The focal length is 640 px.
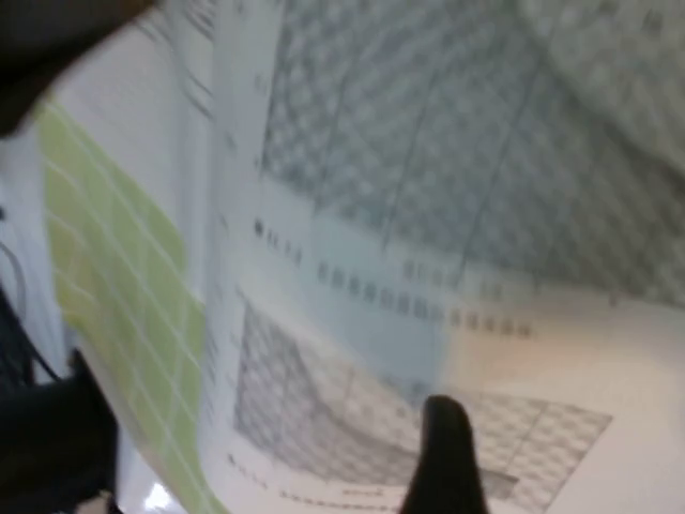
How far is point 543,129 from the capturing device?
13.9 cm

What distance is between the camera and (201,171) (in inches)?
9.52

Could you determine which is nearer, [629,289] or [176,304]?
[629,289]

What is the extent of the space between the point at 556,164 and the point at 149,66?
0.577ft

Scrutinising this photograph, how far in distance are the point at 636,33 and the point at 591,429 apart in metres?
0.087

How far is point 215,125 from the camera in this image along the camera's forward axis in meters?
0.213

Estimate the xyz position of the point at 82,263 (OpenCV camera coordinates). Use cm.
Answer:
(-18.3, -0.7, 46.7)

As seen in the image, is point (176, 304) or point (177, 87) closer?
point (177, 87)

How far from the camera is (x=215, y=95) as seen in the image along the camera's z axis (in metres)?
0.207

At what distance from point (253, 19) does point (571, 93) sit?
90mm

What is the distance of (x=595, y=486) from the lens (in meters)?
0.154

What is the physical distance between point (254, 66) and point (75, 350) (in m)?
0.412

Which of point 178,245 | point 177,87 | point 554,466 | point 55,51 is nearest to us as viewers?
point 554,466

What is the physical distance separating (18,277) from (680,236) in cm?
67.3

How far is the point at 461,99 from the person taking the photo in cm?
14.6

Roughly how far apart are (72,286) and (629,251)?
458 millimetres

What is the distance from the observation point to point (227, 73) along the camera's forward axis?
0.195 metres

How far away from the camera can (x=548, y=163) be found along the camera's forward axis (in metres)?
0.140

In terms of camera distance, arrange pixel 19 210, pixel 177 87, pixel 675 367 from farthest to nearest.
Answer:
pixel 19 210, pixel 177 87, pixel 675 367

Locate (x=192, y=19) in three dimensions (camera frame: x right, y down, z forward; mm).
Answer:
(-47, -83, 210)

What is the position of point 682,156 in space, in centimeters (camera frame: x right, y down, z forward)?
(6.6, -2.3, 12.4)

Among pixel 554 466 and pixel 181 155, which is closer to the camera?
pixel 554 466

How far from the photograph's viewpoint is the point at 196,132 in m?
0.232
